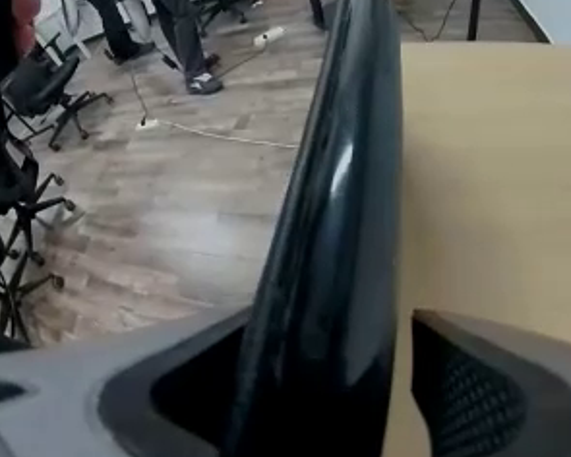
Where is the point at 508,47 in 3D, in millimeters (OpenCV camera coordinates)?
(333, -266, 305)

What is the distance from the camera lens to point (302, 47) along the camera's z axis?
5.852 feet

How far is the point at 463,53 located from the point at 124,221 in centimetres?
169.9

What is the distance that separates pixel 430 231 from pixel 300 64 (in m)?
1.783

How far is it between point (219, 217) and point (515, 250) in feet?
4.125

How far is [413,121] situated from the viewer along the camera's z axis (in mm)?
309

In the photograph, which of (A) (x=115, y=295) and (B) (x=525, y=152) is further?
(A) (x=115, y=295)

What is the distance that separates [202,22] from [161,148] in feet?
5.526

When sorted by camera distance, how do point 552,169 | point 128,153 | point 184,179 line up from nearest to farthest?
point 552,169 < point 184,179 < point 128,153

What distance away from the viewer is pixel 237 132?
1577 millimetres

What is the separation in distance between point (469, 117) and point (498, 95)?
6.0 cm

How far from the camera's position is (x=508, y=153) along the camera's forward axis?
0.821 ft

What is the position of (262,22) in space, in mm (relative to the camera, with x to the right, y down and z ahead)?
(-260, -1738, 2134)

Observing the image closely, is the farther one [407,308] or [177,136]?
[177,136]

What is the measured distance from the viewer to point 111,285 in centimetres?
141.2

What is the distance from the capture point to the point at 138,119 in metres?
2.000

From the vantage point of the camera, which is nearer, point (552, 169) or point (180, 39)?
point (552, 169)

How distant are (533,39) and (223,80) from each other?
7.028ft

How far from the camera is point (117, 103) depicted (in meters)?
2.246

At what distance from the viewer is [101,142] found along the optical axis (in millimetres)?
2036

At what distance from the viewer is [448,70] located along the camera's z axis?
32.4 centimetres

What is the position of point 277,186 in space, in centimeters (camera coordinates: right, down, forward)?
(-3.8, -18.7, 132.7)

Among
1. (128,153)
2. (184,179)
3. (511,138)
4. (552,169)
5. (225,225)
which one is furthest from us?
(128,153)
